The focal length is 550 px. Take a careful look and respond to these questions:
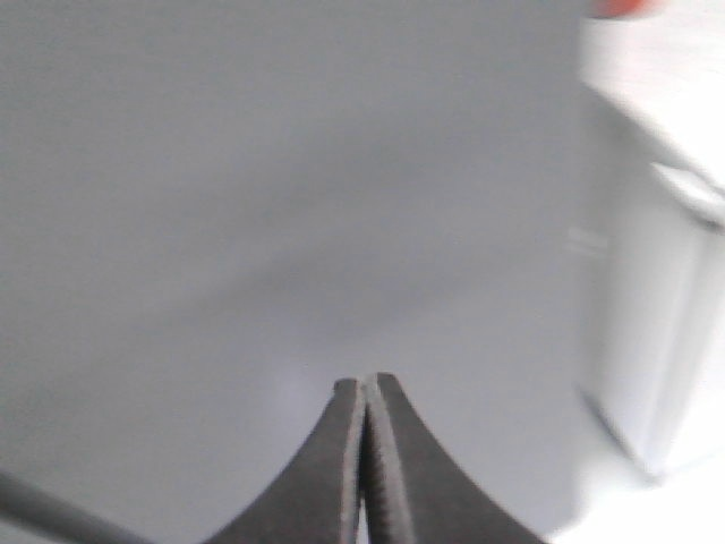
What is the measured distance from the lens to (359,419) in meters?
0.09

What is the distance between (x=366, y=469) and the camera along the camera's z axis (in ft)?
0.30

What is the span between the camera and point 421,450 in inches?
3.28

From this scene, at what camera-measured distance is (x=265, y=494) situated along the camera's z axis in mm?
72

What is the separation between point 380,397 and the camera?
3.97 inches

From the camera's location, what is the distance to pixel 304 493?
0.237 ft

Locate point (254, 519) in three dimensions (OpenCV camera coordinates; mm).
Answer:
(-13, 31, 66)

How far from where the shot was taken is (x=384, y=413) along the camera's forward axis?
0.10 meters

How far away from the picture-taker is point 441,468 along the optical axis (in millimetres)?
79

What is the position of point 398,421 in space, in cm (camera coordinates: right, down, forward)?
(0.5, 2.7, 9.2)

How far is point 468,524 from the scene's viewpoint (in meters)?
0.07
